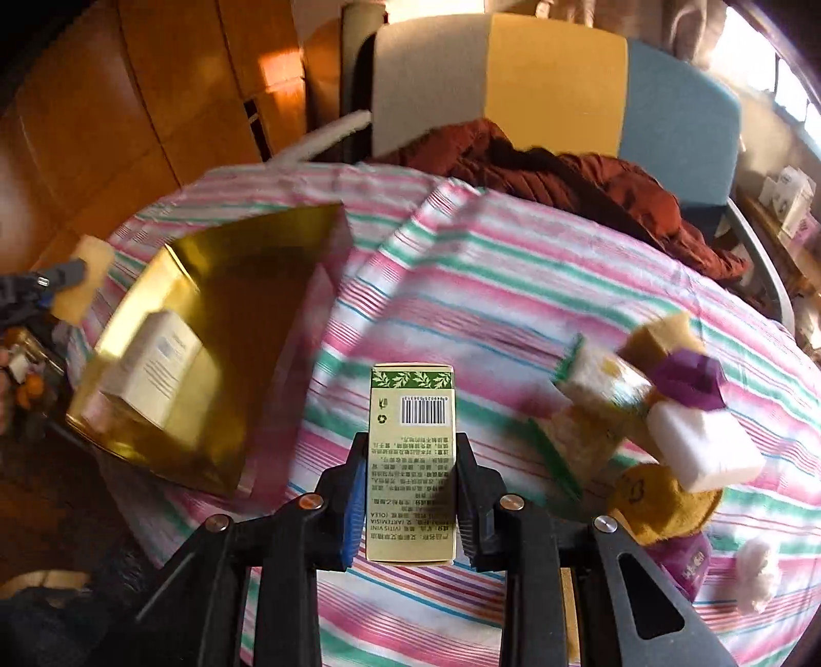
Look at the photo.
The estimated width of the slim green-and-cream carton seen at x=411, y=462 is 2.9 cm.
Measured point to point, the striped tablecloth seen at x=513, y=287 and the slim green-and-cream carton seen at x=411, y=462 are 21.5 cm apart.
